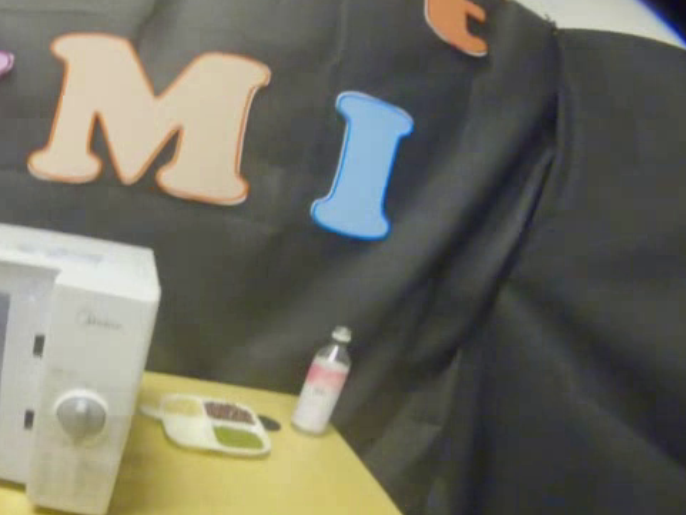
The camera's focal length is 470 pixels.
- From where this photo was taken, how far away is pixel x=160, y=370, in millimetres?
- Maybe 730 mm.
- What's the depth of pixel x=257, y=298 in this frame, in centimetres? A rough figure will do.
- That's 80 cm.
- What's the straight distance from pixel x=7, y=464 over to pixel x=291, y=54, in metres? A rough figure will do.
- Estimated: 0.84 m.
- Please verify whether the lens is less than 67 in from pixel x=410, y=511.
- Yes
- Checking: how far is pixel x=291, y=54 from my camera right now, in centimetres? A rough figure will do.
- Its depth is about 78 cm.
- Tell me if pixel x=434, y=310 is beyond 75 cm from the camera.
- Yes
